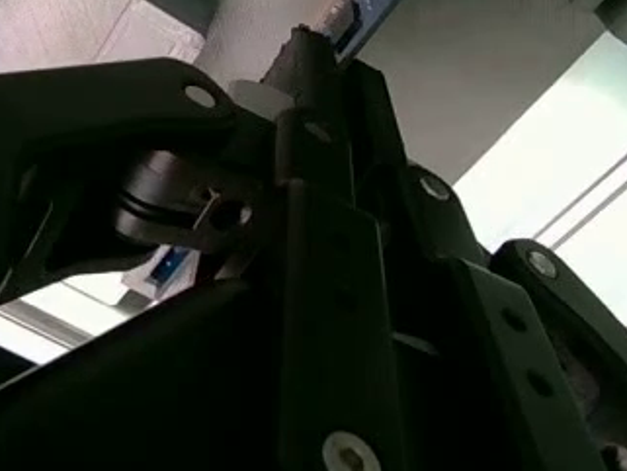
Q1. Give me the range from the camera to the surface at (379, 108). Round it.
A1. 14 cm

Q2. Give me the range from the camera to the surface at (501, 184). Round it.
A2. 20 cm

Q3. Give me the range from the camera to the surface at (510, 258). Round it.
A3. 12 cm

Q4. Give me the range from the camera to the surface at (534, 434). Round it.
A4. 8 cm

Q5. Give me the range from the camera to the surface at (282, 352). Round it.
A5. 8 cm

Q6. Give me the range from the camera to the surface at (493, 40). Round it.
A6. 17 cm

